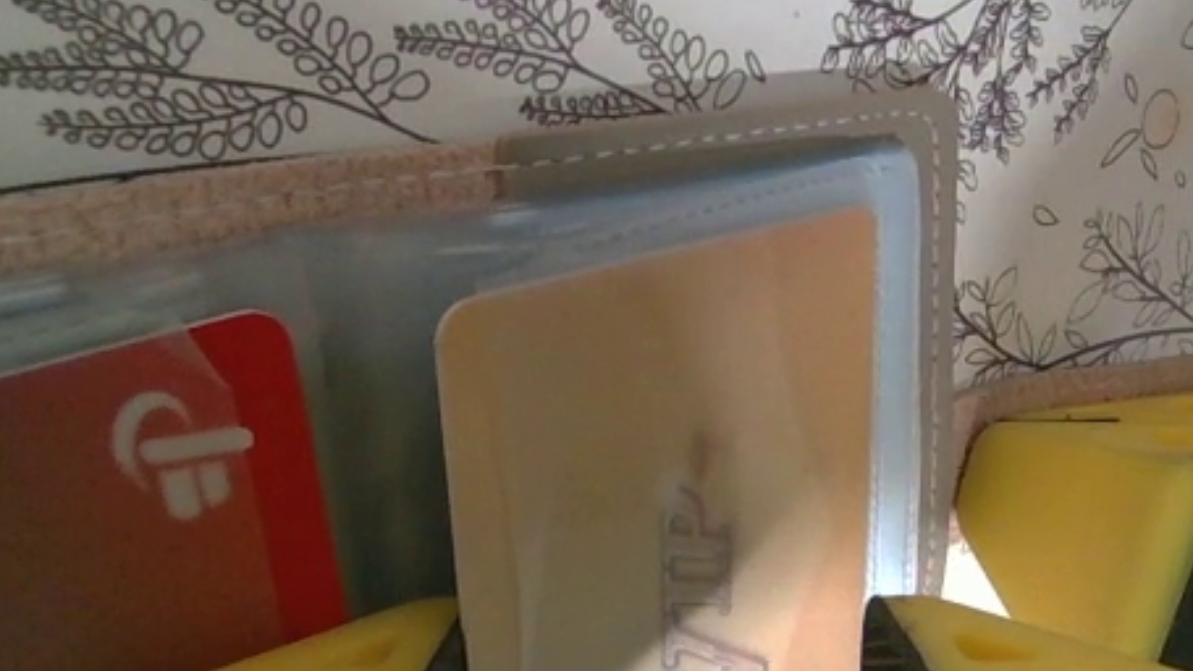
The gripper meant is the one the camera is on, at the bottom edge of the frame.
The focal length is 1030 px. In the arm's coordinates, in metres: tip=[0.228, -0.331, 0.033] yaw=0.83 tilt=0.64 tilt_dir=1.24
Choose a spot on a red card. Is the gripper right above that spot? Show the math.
Red card: at (58, 541)
Where the gripper would land: (652, 621)
Gap right in the image ≈ -0.046 m
Gap up in the image ≈ 0.020 m
Image right, in the arm's axes = (cos(yaw), sin(yaw)) = (cos(0.83), sin(0.83)) = (0.675, 0.738)
Image up, in the arm's axes = (-sin(yaw), cos(yaw)) = (-0.738, 0.675)
Move = gap right × image right + gap up × image up = -0.046 × (0.675, 0.738) + 0.020 × (-0.738, 0.675) = (-0.046, -0.020) m
Target = tip + move = (0.228, -0.331) + (-0.046, -0.020) = (0.182, -0.351) m
Length of the move = √((-0.046)² + (-0.020)²) = 0.050 m
Lined up (within 0.02 m)? 0.050 ≥ 0.02, so no
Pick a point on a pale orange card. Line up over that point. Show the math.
Pale orange card: at (659, 418)
Where the gripper would land: (652, 621)
Gap right in the image ≈ 0.002 m
Gap up in the image ≈ 0.020 m
Image right, in the arm's axes = (cos(yaw), sin(yaw)) = (cos(0.83), sin(0.83)) = (0.675, 0.738)
Image up, in the arm's axes = (-sin(yaw), cos(yaw)) = (-0.738, 0.675)
Move = gap right × image right + gap up × image up = 0.002 × (0.675, 0.738) + 0.020 × (-0.738, 0.675) = (-0.013, 0.015) m
Target = tip + move = (0.228, -0.331) + (-0.013, 0.015) = (0.215, -0.316) m
Length of the move = √((-0.013)² + 0.015²) = 0.01985 m
Lined up before moving (within 0.02 m)? 0.01985 < 0.02, so yes
